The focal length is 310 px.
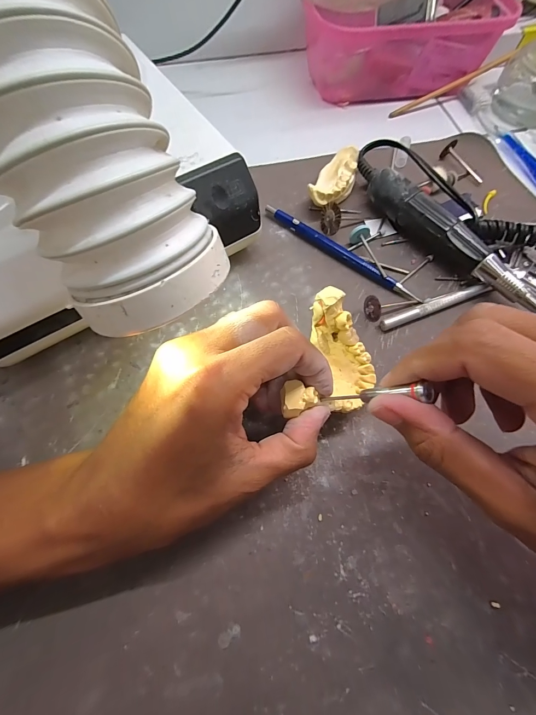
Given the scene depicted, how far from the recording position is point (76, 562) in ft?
0.42

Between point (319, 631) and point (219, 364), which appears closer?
point (219, 364)

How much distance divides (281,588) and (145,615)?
0.230 ft

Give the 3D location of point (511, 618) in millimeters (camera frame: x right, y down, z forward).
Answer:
(125, 134, 159)

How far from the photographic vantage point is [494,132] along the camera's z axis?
0.30m

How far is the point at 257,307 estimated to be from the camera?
147mm

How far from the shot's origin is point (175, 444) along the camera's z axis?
4.64 inches

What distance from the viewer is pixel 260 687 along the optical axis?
147mm

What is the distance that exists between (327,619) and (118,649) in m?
0.10

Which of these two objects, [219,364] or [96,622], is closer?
[219,364]

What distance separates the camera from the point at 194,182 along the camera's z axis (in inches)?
7.18

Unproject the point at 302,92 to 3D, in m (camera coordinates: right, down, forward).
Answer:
(0.037, -0.286, 0.333)

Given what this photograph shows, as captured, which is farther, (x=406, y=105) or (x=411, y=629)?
(x=406, y=105)

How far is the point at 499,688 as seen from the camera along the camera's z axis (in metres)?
0.15

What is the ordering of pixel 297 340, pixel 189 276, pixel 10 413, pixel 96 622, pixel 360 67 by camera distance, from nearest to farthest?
1. pixel 189 276
2. pixel 297 340
3. pixel 96 622
4. pixel 10 413
5. pixel 360 67

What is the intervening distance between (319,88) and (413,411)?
0.37m

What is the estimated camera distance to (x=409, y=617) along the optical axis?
158mm

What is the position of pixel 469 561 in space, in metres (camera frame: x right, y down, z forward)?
(0.109, 0.110, 0.167)

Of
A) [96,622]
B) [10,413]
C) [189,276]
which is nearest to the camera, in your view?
[189,276]

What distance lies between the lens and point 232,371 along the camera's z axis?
119mm

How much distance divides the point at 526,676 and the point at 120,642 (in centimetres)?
19.9

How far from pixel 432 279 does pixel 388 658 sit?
0.775 ft

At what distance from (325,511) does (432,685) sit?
88 millimetres
